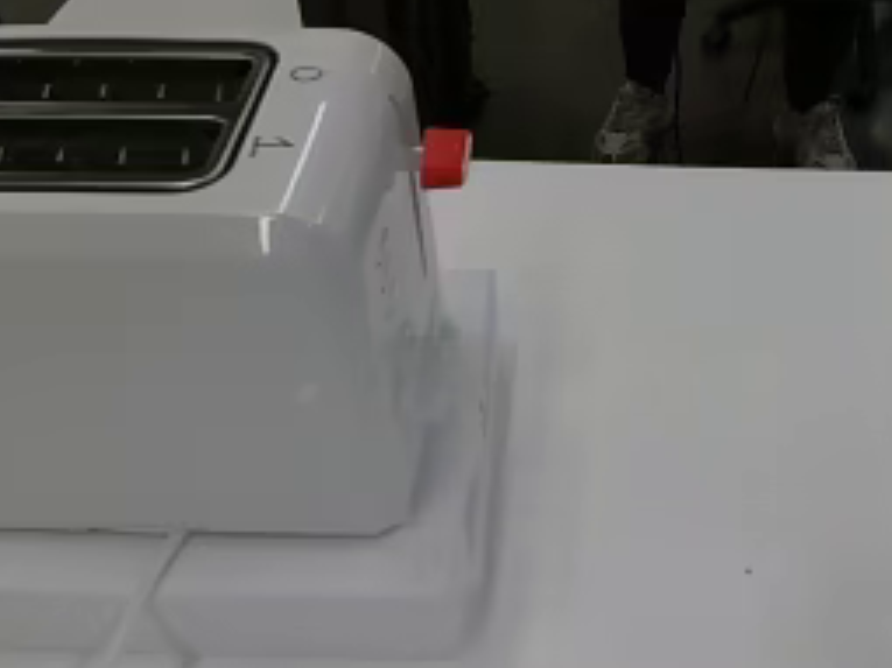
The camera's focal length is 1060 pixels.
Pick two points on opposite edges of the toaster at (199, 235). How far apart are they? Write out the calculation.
True size ~ 21.7 cm
Edge pixels: (199, 40), (199, 529)
Size in the image = 529 - 40 = 489 px
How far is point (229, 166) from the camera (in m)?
0.397
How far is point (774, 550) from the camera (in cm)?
54.4
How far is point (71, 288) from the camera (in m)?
0.393
